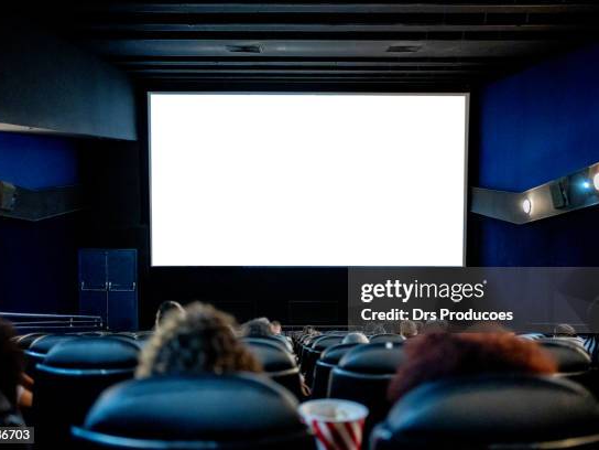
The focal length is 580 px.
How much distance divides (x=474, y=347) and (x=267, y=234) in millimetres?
8618

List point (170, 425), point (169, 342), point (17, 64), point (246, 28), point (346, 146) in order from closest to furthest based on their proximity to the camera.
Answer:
point (170, 425) → point (169, 342) → point (17, 64) → point (246, 28) → point (346, 146)

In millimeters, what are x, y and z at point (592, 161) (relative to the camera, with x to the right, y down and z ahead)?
(3517, -759, 7013)

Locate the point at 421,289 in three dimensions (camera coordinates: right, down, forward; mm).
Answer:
(2075, 1099, 9921)

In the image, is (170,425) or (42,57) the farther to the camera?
(42,57)

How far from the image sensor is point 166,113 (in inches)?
389

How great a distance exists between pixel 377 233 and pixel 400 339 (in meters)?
6.60

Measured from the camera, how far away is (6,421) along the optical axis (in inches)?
44.3

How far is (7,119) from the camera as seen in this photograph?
5.79 meters

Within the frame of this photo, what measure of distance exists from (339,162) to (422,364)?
852 centimetres

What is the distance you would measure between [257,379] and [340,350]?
63.4 inches

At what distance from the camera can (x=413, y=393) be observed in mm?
1026

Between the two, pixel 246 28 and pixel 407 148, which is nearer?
pixel 246 28

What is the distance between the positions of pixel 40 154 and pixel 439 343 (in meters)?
8.70

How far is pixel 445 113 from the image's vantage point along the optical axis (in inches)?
387

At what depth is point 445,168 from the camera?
32.1 feet

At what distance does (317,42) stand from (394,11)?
1442 millimetres

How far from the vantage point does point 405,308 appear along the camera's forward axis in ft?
32.1

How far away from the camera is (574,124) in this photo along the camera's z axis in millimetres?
7458

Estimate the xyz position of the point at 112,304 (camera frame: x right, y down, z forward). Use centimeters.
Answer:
(-330, 141, 1016)

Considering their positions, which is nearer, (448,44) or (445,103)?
(448,44)

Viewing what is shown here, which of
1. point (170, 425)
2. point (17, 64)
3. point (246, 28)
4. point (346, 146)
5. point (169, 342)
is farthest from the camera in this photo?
point (346, 146)

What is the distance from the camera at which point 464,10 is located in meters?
6.58
